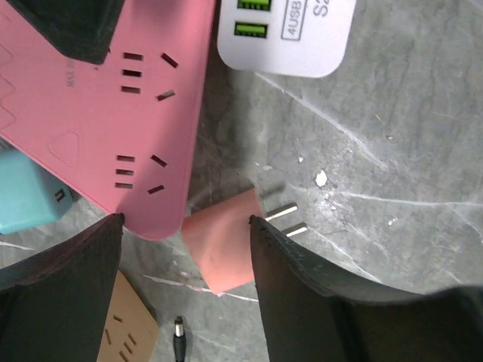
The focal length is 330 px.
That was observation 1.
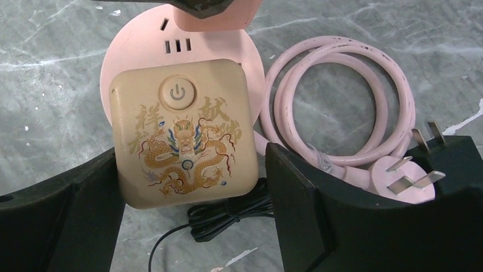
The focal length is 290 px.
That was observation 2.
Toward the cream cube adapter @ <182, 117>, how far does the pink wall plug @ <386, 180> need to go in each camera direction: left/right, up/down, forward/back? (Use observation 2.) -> 0.125 meters left, 0.042 meters up, 0.071 meters back
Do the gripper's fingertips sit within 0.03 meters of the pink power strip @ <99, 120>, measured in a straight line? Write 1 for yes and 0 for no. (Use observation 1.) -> 0
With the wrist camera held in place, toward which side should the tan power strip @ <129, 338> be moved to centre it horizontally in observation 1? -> right
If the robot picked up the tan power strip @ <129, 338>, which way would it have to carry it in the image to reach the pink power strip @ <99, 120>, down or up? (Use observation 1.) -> up
